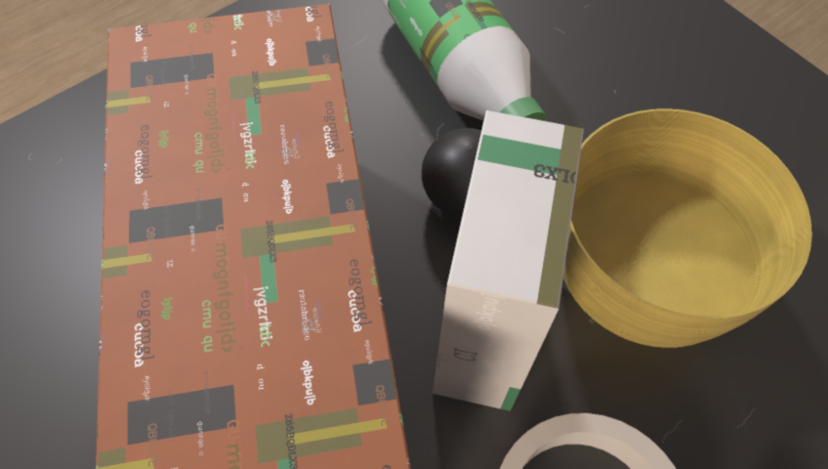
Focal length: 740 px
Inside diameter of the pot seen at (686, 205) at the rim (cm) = 12.6 centimeters
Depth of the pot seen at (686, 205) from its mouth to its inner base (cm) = 5.4 centimeters
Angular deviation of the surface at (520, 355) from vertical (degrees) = 0°
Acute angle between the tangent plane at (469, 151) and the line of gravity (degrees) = 83°
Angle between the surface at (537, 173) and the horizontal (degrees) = 0°
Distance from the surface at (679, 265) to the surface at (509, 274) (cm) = 19.2 centimeters
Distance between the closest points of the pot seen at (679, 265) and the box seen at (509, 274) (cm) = 0.8 centimeters
